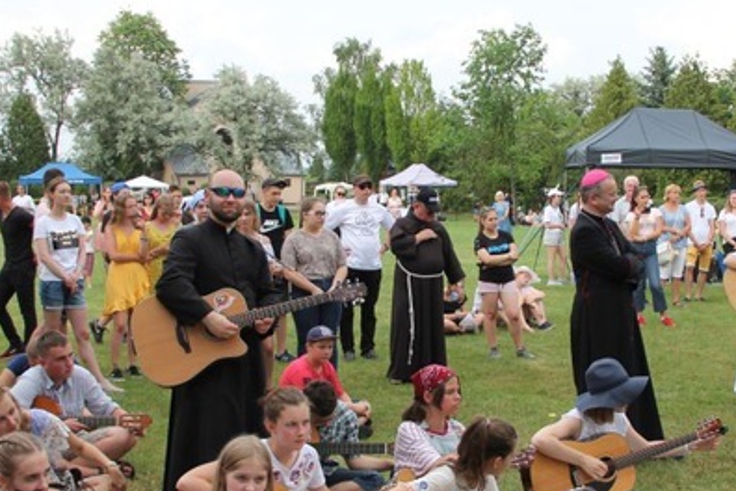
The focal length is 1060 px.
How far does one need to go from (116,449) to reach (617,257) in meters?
3.47

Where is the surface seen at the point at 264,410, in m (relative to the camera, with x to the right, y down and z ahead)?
(-0.53, 0.84, 5.42)

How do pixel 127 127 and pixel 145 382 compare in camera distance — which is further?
pixel 127 127

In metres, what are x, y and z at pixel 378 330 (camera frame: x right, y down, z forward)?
(0.13, 1.09, 13.57)

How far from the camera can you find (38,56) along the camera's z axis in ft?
255

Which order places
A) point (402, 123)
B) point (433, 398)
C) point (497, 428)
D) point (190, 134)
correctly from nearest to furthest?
point (497, 428)
point (433, 398)
point (190, 134)
point (402, 123)

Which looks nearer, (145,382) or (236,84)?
(145,382)

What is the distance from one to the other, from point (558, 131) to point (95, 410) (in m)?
46.9

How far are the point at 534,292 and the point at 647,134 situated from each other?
8.25m

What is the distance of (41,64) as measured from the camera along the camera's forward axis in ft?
256

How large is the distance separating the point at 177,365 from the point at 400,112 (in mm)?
72936

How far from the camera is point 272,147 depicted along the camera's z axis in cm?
7114

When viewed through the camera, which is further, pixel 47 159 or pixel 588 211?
pixel 47 159

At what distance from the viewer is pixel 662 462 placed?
23.7 feet

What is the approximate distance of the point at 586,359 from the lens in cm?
722

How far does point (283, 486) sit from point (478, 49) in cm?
4744

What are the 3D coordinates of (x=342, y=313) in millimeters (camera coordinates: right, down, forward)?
(-269, 737, 11463)

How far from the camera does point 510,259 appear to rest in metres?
11.3

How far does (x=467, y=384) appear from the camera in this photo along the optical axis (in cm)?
1008

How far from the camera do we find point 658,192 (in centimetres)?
4796

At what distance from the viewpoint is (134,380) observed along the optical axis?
10.3 metres

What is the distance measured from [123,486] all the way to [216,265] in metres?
1.44

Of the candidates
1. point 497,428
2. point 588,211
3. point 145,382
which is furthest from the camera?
point 145,382
